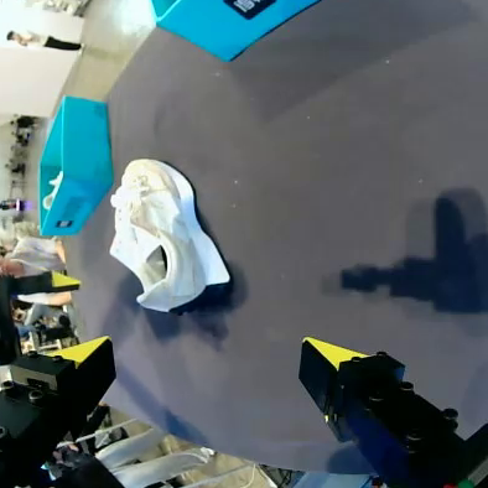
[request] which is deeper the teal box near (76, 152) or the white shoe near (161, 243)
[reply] The teal box lies farther out.
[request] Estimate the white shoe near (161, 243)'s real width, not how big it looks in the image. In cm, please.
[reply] Around 14.2 cm, I'd say.
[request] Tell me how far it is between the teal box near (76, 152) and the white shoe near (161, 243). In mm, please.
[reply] Straight line: 413 mm.
